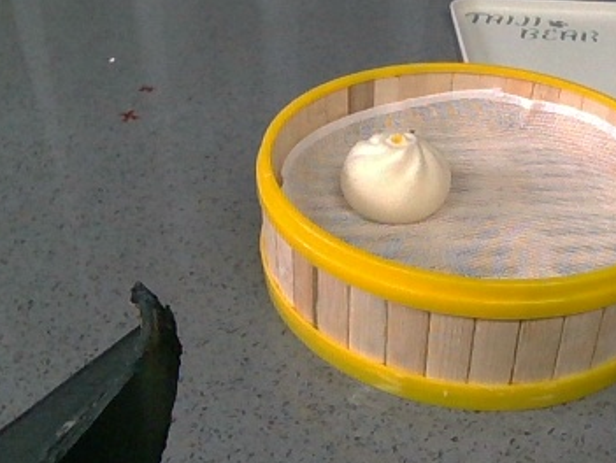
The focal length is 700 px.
Question: depth from camera for the surface at x=234, y=107
Give it in inches.
Answer: 21.0

Question: depth from camera for the surface at x=197, y=323
Give it in inches.
Answer: 13.4

Question: depth from camera for the surface at x=532, y=369
Give it in inches.
Answer: 10.9

Question: depth from camera for the surface at x=506, y=163
Give it in inches.
Answer: 15.7

